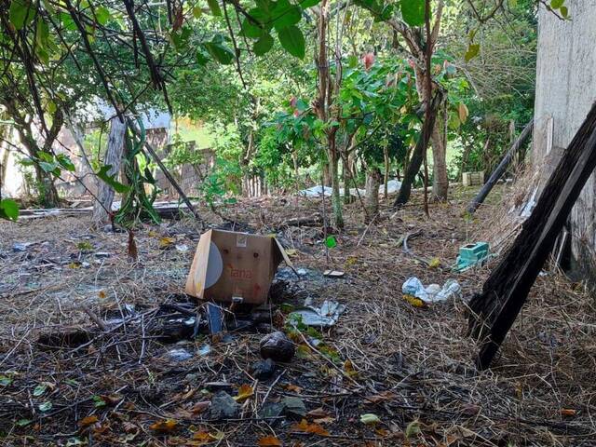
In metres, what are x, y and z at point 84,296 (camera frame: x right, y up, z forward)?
(-1.22, -0.42, 3.04)

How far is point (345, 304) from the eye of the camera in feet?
9.65

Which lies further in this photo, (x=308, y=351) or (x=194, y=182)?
(x=194, y=182)

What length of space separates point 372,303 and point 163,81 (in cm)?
196

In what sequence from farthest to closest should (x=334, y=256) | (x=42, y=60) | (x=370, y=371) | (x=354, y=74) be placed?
(x=354, y=74) → (x=334, y=256) → (x=370, y=371) → (x=42, y=60)

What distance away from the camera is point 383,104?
15.6 feet

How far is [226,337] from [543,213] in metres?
1.47

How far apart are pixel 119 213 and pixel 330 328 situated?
319 cm

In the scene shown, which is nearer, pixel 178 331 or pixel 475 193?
pixel 178 331

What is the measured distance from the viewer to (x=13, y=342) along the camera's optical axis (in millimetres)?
2400

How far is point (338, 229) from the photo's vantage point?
4.95 m

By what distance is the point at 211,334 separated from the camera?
95.2 inches

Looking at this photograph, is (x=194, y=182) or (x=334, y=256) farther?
(x=194, y=182)

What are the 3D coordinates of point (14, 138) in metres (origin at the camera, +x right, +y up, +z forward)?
(-5.25, 1.58, 9.84)

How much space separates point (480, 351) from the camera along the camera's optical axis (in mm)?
2217

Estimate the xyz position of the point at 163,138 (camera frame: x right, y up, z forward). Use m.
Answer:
(-3.16, 2.00, 12.49)

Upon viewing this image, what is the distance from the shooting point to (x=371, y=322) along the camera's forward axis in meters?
2.65

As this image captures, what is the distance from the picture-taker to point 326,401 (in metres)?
1.91

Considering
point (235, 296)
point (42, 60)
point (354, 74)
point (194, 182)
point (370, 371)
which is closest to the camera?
point (42, 60)

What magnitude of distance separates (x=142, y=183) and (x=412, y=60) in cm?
282

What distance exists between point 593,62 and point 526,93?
23.8 feet

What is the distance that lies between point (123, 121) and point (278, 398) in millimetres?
1101

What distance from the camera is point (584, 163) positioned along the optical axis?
211 centimetres
